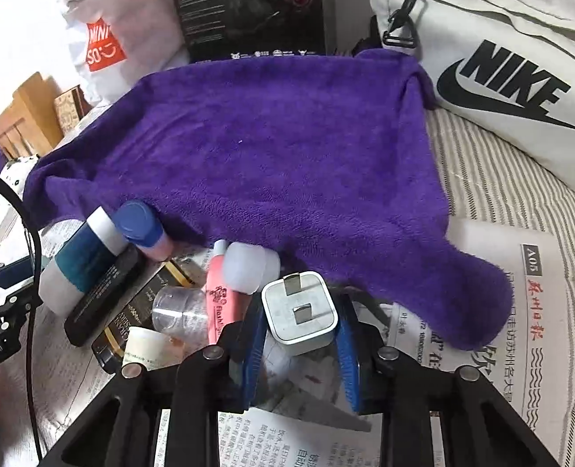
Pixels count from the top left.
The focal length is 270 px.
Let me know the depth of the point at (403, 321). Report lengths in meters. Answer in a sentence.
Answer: It's about 0.116 m away.
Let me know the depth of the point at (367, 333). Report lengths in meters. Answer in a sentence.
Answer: It's about 0.087 m away.
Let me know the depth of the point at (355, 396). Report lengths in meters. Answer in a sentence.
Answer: It's about 0.065 m away.
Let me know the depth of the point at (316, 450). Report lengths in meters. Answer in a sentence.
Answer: It's about 0.088 m away.
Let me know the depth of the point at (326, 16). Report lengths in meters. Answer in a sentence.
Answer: It's about 0.258 m away.
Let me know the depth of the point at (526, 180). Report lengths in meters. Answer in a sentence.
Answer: It's about 0.156 m away.
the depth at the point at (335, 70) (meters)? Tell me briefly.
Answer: Roughly 0.228 m.
